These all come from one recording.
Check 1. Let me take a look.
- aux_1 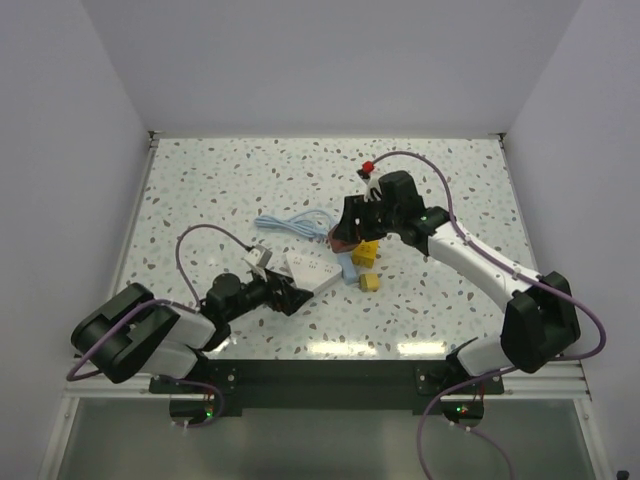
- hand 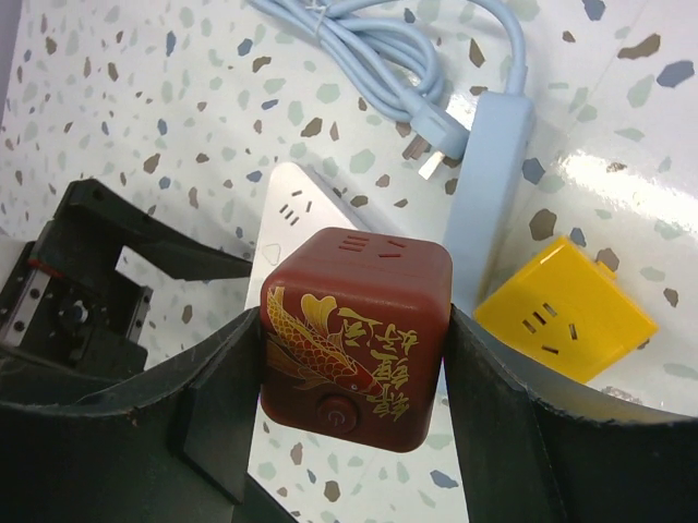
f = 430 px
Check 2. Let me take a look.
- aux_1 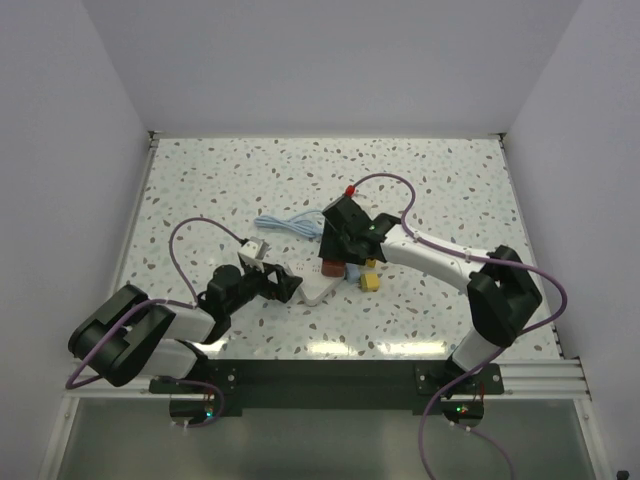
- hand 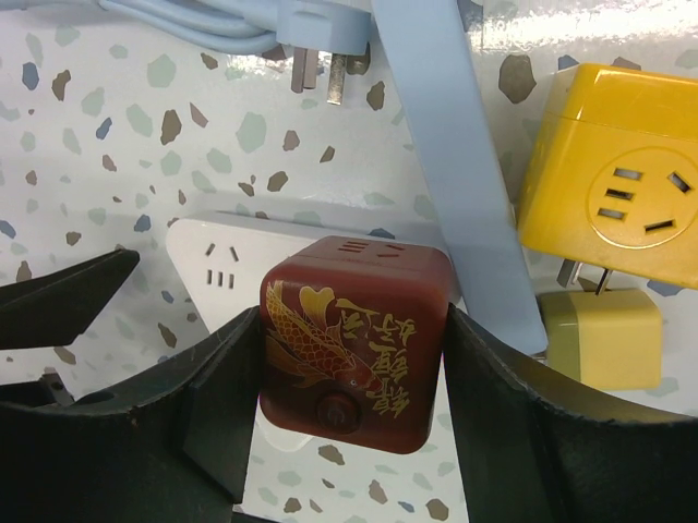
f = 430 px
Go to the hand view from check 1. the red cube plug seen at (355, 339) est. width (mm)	54
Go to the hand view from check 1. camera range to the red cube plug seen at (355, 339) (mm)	123
